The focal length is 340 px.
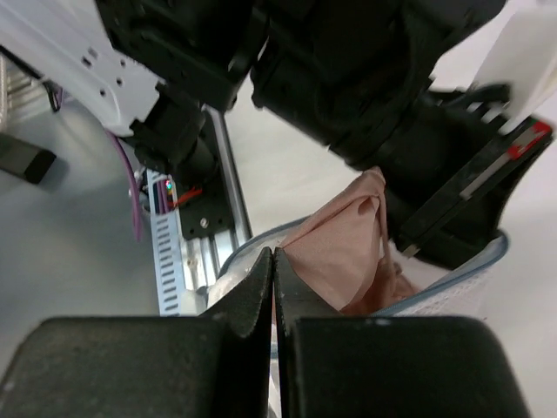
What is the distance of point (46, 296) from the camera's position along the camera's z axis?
0.48 meters

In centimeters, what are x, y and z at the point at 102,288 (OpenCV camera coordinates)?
(-23.6, 10.7, 45.7)

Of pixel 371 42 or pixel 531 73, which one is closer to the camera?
pixel 371 42

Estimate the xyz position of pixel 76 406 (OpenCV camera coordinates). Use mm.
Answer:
(-17, 17, 29)

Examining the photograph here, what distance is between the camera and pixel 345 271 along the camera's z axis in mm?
162

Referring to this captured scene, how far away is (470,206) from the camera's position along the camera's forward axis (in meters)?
0.20

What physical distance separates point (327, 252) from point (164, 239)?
0.35 metres

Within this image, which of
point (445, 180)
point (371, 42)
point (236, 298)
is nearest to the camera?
point (236, 298)

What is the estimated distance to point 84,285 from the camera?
0.47 meters

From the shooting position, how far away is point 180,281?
42.8cm

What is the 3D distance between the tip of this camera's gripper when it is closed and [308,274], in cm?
2.2

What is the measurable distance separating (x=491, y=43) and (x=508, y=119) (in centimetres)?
36.8

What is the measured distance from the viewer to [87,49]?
0.941 feet

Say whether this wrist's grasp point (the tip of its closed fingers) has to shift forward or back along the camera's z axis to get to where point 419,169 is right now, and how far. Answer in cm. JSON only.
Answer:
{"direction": "forward", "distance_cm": 3.4}

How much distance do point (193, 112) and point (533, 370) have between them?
41.1 cm

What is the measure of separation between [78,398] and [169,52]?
0.16m

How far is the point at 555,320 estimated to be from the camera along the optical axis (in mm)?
313

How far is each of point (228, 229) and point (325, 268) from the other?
28.9cm

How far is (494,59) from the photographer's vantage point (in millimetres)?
180

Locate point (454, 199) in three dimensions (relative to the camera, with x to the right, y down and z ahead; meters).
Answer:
(0.095, -0.005, 0.180)

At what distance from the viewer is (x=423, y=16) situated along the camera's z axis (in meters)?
0.10

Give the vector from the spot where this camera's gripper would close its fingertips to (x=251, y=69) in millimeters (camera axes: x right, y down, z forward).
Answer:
(-11, -89, 15)

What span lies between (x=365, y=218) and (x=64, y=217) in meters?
0.52

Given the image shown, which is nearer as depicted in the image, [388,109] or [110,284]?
[388,109]

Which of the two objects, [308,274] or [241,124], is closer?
[308,274]

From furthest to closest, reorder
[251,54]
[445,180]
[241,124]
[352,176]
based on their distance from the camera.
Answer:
[241,124], [352,176], [445,180], [251,54]

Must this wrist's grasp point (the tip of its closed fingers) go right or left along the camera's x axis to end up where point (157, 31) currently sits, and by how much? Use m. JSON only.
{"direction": "left", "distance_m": 0.052}
